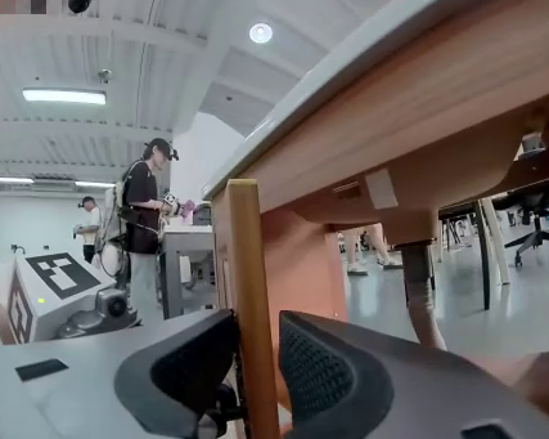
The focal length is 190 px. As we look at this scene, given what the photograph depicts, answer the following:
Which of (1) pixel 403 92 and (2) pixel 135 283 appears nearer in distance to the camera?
(1) pixel 403 92

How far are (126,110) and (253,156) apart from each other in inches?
139.73

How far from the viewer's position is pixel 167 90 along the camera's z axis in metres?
2.25

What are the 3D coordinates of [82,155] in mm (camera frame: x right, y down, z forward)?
(-4267, -1457, 3054)

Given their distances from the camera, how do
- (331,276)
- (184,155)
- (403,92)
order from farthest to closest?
(184,155), (331,276), (403,92)

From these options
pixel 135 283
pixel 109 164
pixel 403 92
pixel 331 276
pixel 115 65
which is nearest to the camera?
pixel 403 92

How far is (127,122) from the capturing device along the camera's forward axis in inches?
103.39

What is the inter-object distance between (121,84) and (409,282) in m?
3.40

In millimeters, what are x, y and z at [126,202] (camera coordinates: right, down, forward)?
(-972, -110, 1072)

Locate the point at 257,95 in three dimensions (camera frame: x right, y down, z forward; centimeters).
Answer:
(-57.4, -478.0, 674.4)

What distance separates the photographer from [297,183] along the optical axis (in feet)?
0.64

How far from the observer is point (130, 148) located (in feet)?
11.15

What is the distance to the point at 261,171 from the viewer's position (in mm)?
241

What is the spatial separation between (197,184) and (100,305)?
134.34 inches

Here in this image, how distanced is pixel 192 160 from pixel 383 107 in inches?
137.35

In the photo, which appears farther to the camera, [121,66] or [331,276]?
[121,66]

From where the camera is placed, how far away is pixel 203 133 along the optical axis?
3.86 meters

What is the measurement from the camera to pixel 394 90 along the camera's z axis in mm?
111

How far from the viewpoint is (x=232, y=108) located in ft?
23.03

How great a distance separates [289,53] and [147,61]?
5.19m

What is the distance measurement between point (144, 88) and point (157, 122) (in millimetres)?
838

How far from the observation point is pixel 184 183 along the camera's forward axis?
292.6 cm
